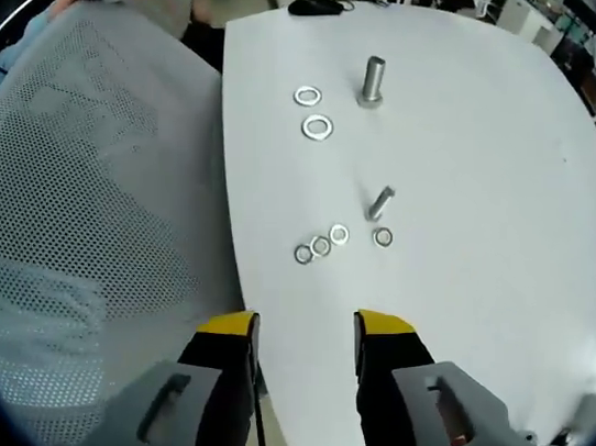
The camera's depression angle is 75 deg.
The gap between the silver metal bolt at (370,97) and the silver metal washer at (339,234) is 149 millimetres.
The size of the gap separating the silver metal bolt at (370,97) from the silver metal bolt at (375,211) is 132 millimetres.
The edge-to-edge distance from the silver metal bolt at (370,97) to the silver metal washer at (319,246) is 165 millimetres.
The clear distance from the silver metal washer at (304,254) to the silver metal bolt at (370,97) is 178 millimetres.
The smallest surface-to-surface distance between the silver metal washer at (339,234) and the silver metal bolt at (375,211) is 23 millimetres.
